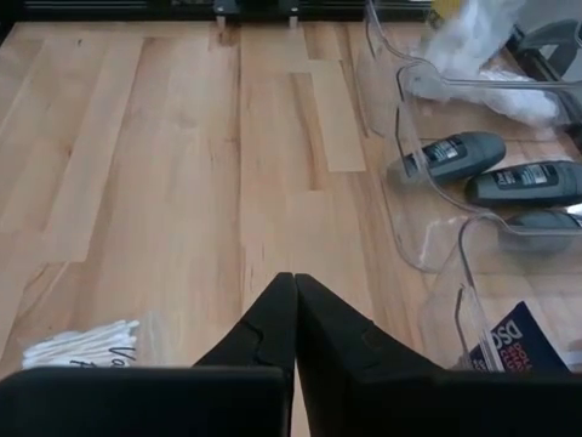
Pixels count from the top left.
By how much does the camera's distance to the surface at <215, 20> exceed its distance to the surface at <272, 225>?
Roughly 20.7 centimeters
Distance to the surface at <397, 26> exceeds distance to the surface at <89, 251> by how much?
Roughly 27.0 centimeters
Which one is more in the foreground, the surface at <383, 344> or the surface at <267, 148>?
The surface at <383, 344>
Tell me the distance from the viewpoint to the surface at <483, 279>.
Roughly 36.0 centimeters
